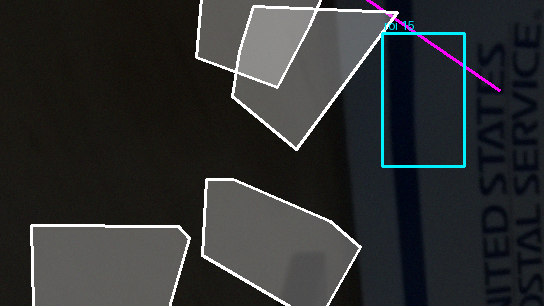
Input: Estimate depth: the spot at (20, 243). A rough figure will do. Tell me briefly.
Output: The camera is 15 centimeters from the spot at (20, 243).
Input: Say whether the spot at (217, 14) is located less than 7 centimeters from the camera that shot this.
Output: No.
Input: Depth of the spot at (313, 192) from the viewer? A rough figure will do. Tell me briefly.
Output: About 18 centimeters from the camera.
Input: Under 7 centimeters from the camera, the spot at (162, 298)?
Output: No.
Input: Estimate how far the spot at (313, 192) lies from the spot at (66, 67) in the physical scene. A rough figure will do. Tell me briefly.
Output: Approximately 6 centimeters.
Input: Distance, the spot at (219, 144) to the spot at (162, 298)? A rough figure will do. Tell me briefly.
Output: My estimate is 4 centimeters.
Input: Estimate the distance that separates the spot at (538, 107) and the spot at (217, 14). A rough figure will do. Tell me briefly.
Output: My estimate is 8 centimeters.
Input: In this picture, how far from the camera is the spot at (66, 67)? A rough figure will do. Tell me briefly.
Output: I'd say 15 centimeters.
